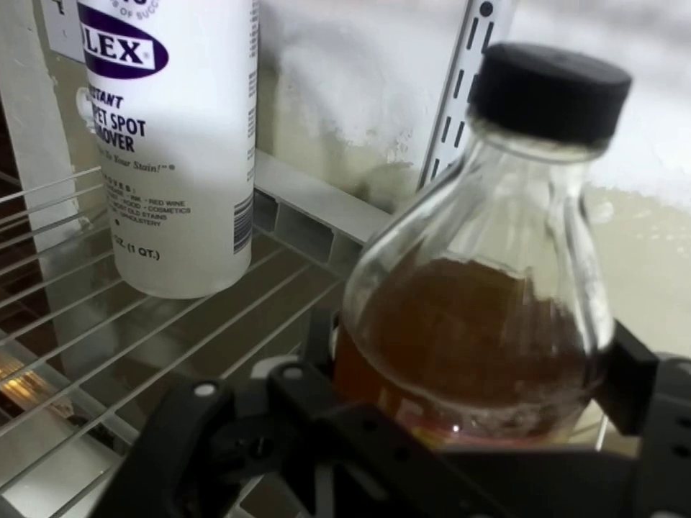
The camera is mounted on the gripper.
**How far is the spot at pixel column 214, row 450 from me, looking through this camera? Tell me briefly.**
Depth: 10.8 cm.

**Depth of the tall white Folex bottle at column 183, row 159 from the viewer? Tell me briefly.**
Estimated at 25.7 cm.

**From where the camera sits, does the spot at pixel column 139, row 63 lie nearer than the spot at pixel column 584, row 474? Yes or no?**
No

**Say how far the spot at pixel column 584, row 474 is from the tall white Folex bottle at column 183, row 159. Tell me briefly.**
Roughly 22.3 cm in a straight line.

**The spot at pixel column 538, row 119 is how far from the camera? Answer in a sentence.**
The camera is 10.7 cm from the spot at pixel column 538, row 119.

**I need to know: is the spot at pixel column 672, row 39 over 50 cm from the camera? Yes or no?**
No

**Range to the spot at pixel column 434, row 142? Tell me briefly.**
Somewhere near 37.3 cm.

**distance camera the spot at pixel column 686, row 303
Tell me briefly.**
33.8 cm or so.

